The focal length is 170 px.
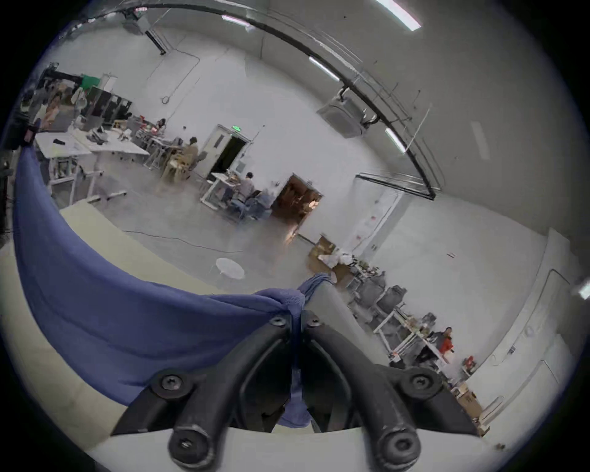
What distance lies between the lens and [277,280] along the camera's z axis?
3039mm

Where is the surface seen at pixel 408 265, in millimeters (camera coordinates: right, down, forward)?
(4392, 1127, 5787)

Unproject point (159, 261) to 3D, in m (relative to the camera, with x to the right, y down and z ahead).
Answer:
(-0.944, 0.174, 0.965)

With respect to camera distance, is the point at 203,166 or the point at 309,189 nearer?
the point at 203,166

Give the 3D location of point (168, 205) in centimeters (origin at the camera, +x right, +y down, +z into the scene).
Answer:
(-232.9, -57.3, 263.9)

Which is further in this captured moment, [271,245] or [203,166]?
[203,166]

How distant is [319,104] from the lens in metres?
5.711

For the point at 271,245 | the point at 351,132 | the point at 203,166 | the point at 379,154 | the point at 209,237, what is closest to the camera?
the point at 209,237

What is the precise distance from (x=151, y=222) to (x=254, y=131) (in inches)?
207.59

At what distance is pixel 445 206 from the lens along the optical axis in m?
5.268

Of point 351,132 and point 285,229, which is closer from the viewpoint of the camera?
point 351,132

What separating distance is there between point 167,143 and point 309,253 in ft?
18.150

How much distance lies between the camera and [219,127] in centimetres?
530.5

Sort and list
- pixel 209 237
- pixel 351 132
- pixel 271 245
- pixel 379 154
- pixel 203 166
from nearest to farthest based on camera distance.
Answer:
pixel 209 237 → pixel 351 132 → pixel 271 245 → pixel 203 166 → pixel 379 154

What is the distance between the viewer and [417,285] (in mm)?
5095

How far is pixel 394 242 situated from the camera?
6854 mm

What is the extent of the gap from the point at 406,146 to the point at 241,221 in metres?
4.479

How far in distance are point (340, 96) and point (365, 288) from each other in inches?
152.33

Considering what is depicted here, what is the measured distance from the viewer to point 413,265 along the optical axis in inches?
220.53

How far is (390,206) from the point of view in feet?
23.290

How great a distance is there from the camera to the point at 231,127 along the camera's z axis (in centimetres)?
538.4

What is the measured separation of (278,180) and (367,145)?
4359 millimetres

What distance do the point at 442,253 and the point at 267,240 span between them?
237.84 inches
